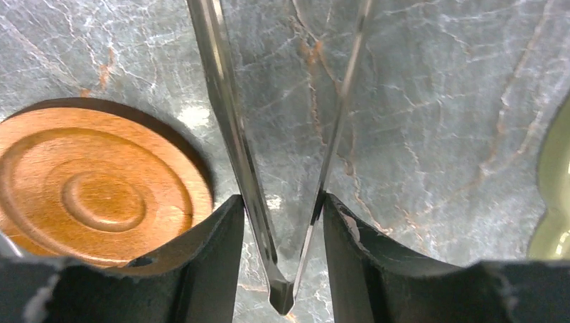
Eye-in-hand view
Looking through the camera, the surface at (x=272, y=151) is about 15.6 cm away.
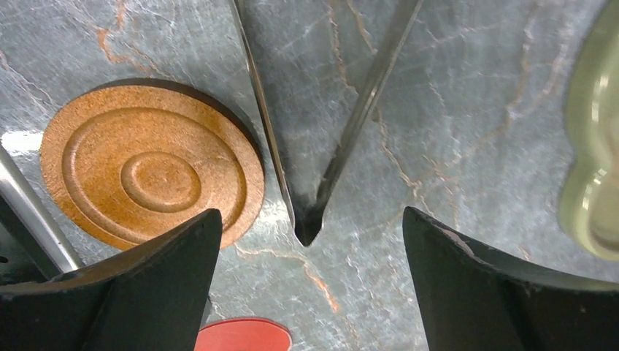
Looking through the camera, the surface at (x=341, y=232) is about 21.5 cm away.
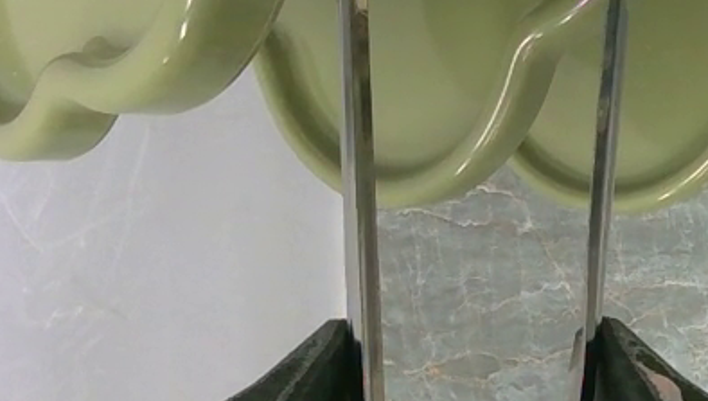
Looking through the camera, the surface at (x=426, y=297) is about 47.9 cm away.
